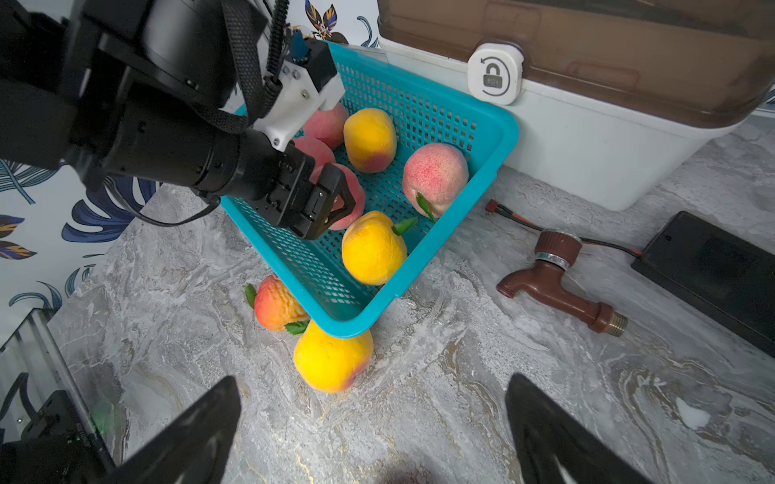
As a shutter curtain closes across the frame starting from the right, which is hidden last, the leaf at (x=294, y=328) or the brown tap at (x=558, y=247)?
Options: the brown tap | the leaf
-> the leaf
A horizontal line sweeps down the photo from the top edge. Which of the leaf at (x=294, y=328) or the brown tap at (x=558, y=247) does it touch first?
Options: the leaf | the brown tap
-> the brown tap
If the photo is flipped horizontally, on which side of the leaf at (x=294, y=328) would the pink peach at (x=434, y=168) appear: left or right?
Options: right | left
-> left
